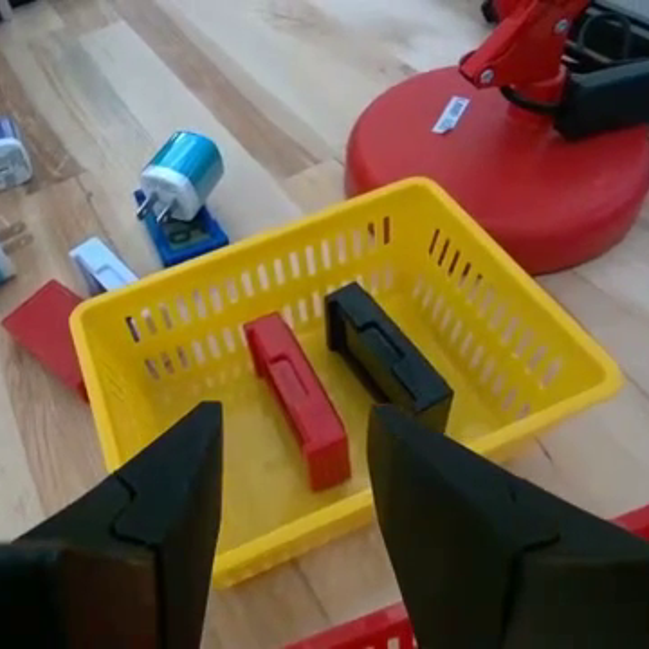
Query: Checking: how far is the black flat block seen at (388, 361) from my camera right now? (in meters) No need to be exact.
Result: 0.21 meters
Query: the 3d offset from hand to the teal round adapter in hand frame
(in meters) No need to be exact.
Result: Left: 0.04 meters, up: 0.02 meters, forward: 0.20 meters
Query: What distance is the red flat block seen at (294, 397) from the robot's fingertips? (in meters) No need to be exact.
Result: 0.10 meters
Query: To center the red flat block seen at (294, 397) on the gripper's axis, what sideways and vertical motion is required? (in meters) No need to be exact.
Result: Right: 0.01 meters, down: 0.04 meters
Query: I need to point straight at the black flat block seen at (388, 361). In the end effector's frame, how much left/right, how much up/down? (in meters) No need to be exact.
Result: Right: 0.04 meters, down: 0.03 meters
